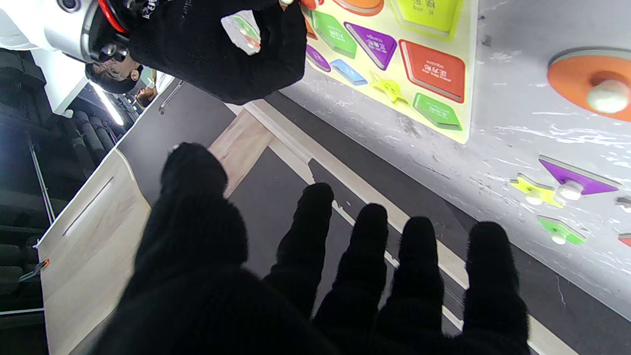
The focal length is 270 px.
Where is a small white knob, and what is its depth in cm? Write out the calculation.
Location: (610, 94)
Endpoints: (609, 80), (609, 113)
Size in the image = 113 − 80 = 33 px
Real size ≈ 1.4 cm
Distance = focal length × real size ÷ size in the image = 270 × 1.4 ÷ 33 = 11.5 cm
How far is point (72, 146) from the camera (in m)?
2.81
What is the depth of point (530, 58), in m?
0.13
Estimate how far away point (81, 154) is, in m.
2.77
